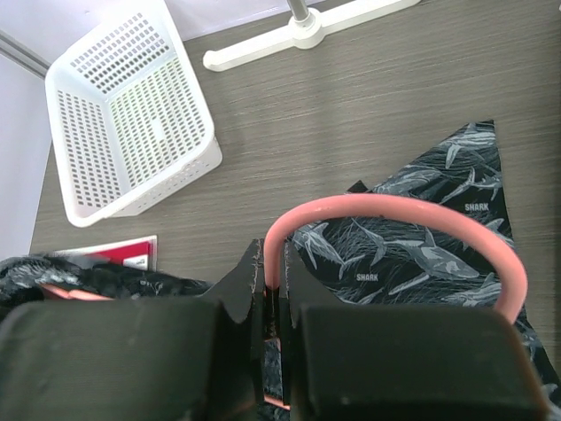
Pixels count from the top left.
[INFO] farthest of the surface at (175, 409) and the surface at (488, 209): the surface at (488, 209)
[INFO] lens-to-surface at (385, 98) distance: 49.5 cm
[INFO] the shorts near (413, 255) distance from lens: 41.2 cm
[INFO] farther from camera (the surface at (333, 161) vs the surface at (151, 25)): the surface at (151, 25)
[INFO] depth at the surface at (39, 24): 65.2 cm
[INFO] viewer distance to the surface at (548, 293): 37.2 cm
